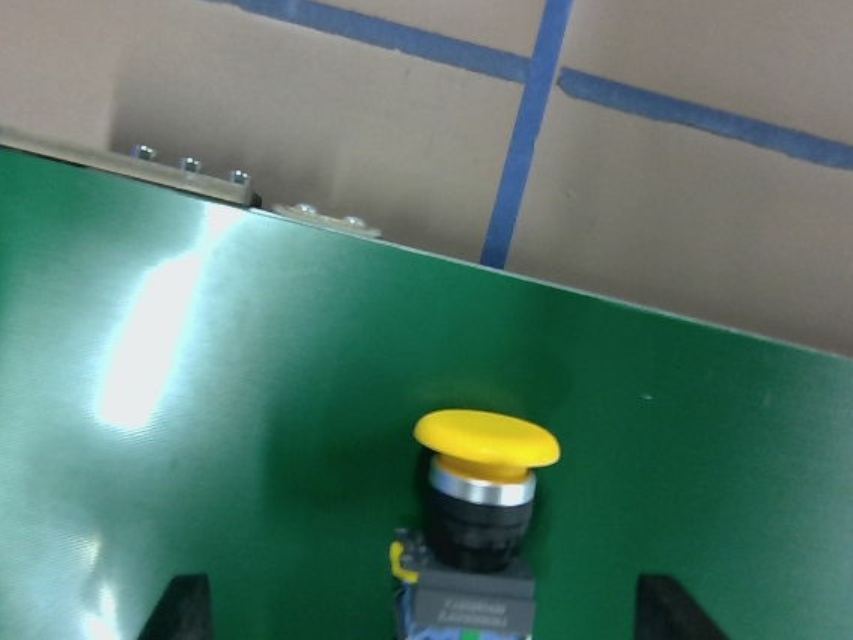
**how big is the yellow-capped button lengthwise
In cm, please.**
4.3

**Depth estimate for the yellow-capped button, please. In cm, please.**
19.5

